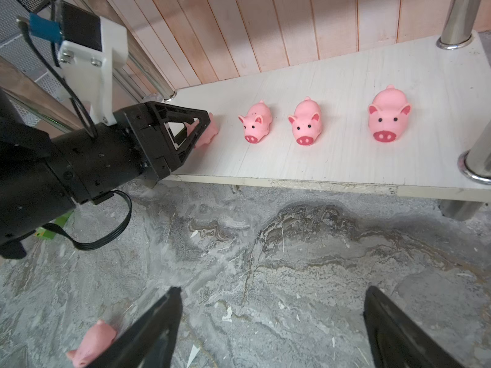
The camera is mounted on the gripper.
The distance between the lens and the pink pig at column 390, row 109 is 179mm.
In the end effector frame, the vertical misalignment between the approach axis and the pink pig at column 390, row 109 is 60mm up.
Relative to the gripper, the pink pig at column 390, row 109 is on the right.
